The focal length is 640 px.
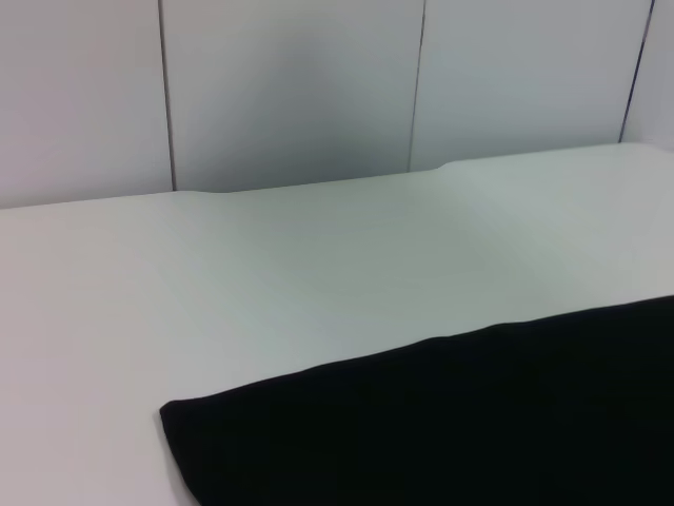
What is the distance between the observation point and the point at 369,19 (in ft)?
2.63

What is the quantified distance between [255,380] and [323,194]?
15.13 inches

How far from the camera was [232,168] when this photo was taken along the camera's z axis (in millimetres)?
815

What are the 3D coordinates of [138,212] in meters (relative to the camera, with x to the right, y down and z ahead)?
(-0.220, -0.051, 0.740)

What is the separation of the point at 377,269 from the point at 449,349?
14.6 centimetres

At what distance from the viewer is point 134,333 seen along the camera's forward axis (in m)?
0.52

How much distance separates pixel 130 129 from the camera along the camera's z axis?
2.434ft

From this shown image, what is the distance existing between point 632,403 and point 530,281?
0.598 feet

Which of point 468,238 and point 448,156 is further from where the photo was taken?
point 448,156

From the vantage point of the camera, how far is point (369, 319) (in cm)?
54.9

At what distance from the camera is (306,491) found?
14.81 inches

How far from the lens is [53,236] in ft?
2.21

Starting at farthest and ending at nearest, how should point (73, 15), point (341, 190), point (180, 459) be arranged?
point (341, 190) → point (73, 15) → point (180, 459)

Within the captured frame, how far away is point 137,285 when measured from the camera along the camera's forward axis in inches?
23.15

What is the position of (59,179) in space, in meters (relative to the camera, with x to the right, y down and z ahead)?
(-0.307, -0.087, 0.735)

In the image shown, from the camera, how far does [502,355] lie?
0.51m

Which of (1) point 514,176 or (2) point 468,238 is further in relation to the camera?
(1) point 514,176

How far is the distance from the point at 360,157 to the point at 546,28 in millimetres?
325

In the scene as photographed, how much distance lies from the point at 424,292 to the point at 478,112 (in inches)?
17.12

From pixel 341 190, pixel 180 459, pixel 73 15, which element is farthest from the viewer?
pixel 341 190

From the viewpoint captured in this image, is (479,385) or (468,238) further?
(468,238)

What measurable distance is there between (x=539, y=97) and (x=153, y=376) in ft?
2.45

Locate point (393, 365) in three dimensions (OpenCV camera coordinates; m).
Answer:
(0.048, 0.083, 0.490)
